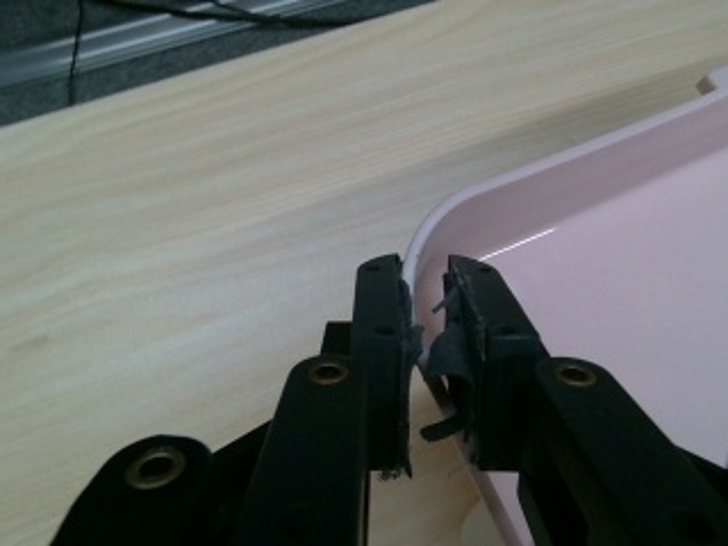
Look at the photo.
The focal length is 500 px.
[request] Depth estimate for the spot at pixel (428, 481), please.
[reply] 192 mm
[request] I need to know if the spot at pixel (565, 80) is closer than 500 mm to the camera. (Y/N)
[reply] Y
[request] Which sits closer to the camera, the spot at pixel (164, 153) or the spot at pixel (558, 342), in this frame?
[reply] The spot at pixel (558, 342)
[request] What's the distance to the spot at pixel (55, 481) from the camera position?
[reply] 189 mm
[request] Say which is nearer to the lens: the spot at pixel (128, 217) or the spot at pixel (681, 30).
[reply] The spot at pixel (128, 217)
